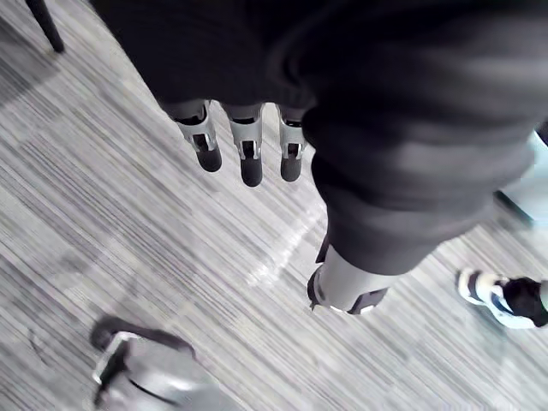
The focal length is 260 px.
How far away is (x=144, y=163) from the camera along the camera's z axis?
0.550 meters

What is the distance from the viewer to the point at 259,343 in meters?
0.546

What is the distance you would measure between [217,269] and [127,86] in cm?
44.1

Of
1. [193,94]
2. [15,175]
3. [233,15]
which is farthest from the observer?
[15,175]

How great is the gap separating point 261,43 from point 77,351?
60.4 centimetres

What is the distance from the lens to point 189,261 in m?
0.545

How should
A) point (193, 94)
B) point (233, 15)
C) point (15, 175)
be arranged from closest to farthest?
point (233, 15) < point (193, 94) < point (15, 175)

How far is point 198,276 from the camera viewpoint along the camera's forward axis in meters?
0.542

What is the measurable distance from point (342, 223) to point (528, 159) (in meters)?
0.048

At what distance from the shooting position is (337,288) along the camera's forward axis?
4.59 inches

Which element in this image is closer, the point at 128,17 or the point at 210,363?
the point at 128,17

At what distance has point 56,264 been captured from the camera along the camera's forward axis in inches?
19.18

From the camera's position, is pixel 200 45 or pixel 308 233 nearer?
pixel 200 45

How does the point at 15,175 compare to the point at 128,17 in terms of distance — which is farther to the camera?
the point at 15,175

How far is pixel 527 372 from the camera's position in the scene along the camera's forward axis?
2.308ft

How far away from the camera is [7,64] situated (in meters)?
0.509

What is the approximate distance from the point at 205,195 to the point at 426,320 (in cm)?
62.0

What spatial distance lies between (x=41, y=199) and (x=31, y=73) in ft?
0.864

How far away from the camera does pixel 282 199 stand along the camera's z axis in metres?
0.620

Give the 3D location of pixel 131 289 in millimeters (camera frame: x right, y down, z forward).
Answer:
(-293, 146, 508)

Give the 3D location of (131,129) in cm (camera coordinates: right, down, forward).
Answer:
(-31.8, -18.1, 55.1)

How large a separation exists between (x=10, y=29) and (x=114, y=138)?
0.313 metres

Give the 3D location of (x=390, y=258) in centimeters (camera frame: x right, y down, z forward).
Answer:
(3.6, 1.5, 8.7)
